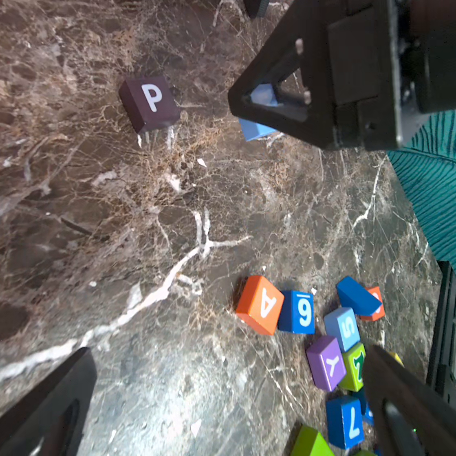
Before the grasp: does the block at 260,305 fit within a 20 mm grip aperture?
no

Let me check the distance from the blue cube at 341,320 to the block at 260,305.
10.5 cm

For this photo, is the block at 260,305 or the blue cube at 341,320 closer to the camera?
the block

